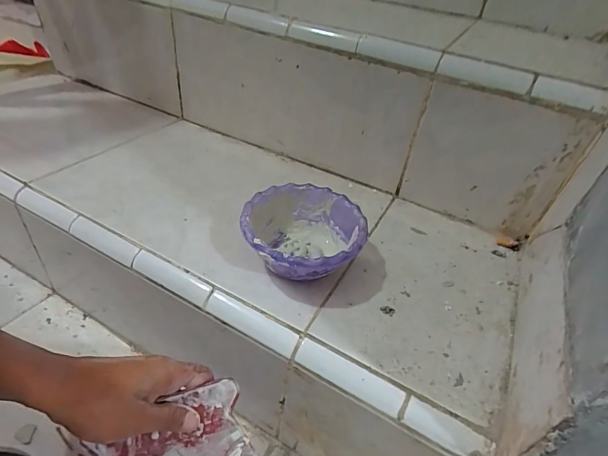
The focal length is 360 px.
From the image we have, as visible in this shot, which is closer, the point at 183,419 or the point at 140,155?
the point at 183,419

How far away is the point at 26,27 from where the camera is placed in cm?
167.9

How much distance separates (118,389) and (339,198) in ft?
0.916

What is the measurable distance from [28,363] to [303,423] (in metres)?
0.256

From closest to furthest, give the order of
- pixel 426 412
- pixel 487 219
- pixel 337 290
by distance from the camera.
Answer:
1. pixel 426 412
2. pixel 337 290
3. pixel 487 219

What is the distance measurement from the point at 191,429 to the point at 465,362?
257 millimetres

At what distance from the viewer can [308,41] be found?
46.5cm

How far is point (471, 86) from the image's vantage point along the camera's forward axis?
40.4 centimetres

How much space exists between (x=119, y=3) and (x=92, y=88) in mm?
189

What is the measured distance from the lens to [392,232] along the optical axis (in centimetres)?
45.9

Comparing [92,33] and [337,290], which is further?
[92,33]

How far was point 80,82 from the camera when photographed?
709mm

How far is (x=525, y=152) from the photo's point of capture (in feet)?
1.356

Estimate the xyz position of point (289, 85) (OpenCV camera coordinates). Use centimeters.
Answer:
(-2.2, -20.8, 52.9)

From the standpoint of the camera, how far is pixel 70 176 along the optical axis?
1.572 feet

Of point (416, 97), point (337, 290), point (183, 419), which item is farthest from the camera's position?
point (416, 97)

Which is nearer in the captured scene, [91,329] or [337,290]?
[337,290]

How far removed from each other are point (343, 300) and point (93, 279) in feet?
1.157

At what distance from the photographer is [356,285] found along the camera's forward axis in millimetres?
387

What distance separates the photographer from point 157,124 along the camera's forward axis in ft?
2.117

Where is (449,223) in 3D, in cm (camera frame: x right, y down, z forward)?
(19.8, -0.6, 49.2)

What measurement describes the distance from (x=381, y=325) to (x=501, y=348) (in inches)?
4.55

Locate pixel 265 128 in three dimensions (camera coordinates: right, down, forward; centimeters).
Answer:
(-6.5, -16.8, 61.2)
